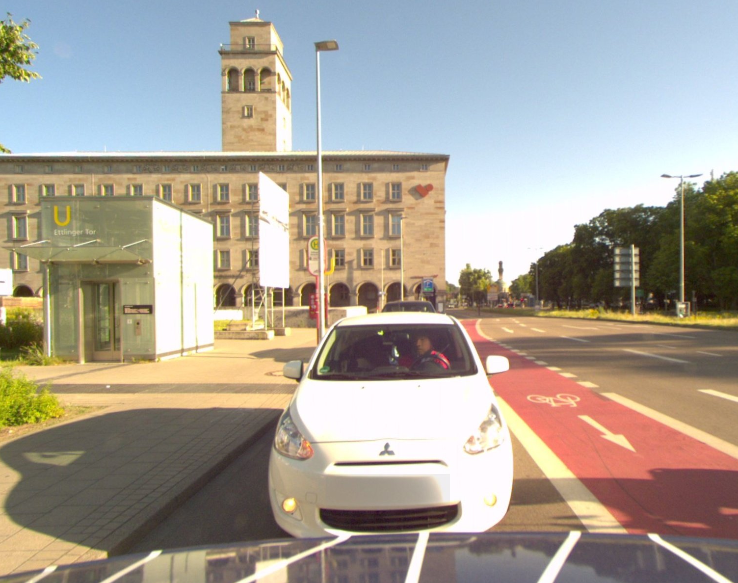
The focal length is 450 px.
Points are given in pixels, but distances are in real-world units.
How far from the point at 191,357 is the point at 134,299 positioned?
2.46 m

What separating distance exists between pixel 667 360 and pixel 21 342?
1921 cm

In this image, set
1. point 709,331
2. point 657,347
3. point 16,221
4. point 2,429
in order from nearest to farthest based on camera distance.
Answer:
point 2,429, point 657,347, point 709,331, point 16,221

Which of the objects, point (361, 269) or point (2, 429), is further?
point (361, 269)

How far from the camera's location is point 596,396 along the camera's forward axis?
716 centimetres

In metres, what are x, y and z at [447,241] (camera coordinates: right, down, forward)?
(10.22, -6.28, 55.68)

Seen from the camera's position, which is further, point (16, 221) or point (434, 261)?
point (16, 221)

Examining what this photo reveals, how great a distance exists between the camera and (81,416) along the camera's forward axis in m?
7.14

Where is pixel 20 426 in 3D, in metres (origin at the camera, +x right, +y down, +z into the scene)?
(-4.19, 1.67, 6.02)

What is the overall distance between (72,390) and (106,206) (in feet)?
17.2

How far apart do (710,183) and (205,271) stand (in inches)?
3518

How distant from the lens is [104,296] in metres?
15.1

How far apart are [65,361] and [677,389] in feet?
46.1

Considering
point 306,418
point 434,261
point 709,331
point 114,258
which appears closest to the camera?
point 306,418

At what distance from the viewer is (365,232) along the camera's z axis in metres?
62.6

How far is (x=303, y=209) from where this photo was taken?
188ft

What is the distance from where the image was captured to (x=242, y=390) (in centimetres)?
857

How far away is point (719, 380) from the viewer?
796 centimetres

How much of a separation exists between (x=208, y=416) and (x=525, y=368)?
7.19 meters

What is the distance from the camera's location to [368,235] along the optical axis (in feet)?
186

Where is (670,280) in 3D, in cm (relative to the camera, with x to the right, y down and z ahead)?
(3634, -137, 4943)

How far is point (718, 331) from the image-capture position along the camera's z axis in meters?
17.6
